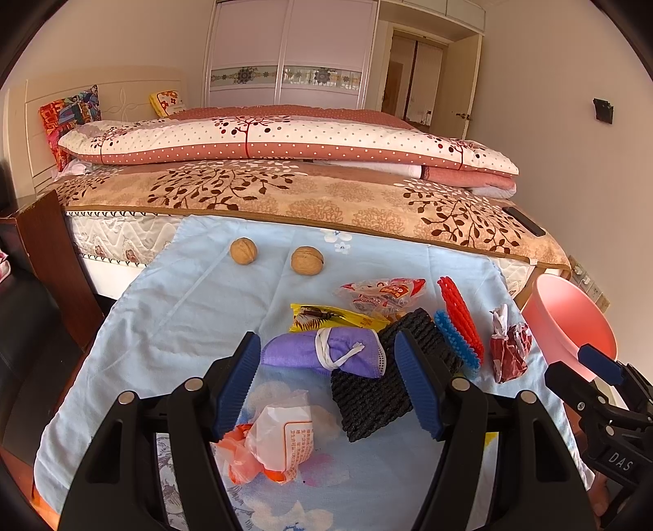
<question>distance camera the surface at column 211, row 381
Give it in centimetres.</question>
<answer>7.6cm</answer>
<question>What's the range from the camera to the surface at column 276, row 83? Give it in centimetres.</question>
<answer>204.2cm</answer>
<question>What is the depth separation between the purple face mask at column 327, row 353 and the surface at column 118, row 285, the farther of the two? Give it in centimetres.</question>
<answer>41.6cm</answer>
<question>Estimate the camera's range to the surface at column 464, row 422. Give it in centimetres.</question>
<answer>5.4cm</answer>
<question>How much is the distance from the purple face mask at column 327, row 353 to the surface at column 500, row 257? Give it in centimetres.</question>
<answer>53.0cm</answer>
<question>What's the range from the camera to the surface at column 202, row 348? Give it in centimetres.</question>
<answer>20.3cm</answer>
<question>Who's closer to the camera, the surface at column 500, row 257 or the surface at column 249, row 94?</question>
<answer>the surface at column 500, row 257</answer>
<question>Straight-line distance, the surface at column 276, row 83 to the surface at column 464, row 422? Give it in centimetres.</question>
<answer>284.6cm</answer>
